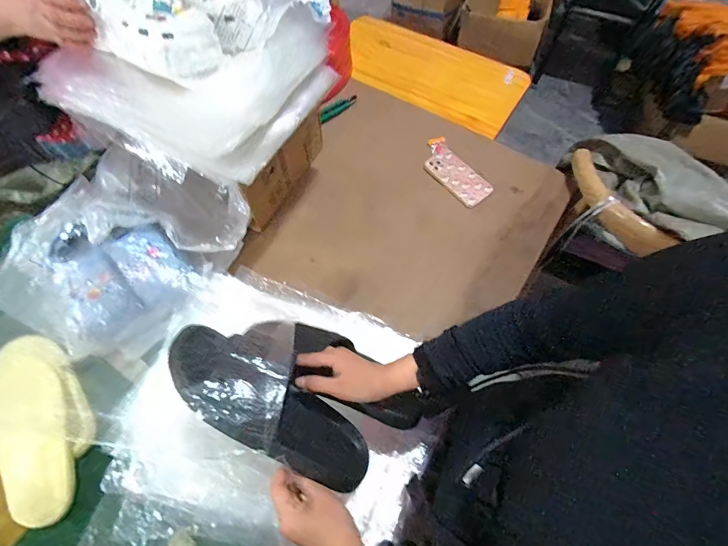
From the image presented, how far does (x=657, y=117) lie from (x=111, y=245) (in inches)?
73.67

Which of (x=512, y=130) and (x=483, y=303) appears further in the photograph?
(x=512, y=130)

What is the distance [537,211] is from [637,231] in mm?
183

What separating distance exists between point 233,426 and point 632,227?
2.574 ft

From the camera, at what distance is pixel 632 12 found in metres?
1.255

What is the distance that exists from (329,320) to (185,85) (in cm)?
44.9

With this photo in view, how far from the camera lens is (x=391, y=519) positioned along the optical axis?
51.5cm

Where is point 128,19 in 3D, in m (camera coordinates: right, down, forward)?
(-0.348, -0.375, 0.532)

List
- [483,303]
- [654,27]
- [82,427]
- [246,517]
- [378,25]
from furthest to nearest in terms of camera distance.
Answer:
1. [654,27]
2. [378,25]
3. [483,303]
4. [82,427]
5. [246,517]

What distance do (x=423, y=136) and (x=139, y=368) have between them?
78.7 centimetres

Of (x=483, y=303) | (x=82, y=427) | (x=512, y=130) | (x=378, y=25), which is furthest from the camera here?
(x=512, y=130)

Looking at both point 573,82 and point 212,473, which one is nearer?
point 212,473

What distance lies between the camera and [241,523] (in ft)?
1.683

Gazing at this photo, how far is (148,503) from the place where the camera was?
55.4cm

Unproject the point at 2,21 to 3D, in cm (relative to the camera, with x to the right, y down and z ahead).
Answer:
(-54.5, -38.0, 54.1)

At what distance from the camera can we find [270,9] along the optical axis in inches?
23.06

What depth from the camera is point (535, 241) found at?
77.0 centimetres

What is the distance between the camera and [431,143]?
86.4 cm

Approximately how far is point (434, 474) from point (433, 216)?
0.544 meters

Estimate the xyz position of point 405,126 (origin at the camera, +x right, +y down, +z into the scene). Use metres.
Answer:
(0.103, -0.361, 0.884)

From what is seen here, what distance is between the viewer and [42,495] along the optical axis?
556 mm

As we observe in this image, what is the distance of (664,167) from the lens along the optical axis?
69.4 cm

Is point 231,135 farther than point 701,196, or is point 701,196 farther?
point 701,196
